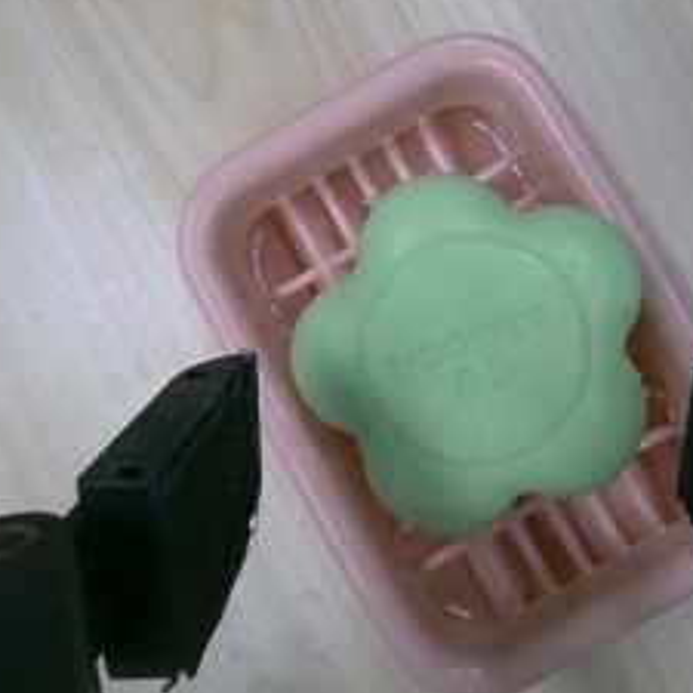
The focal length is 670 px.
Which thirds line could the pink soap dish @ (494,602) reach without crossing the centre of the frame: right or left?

right

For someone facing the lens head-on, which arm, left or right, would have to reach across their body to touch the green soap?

right

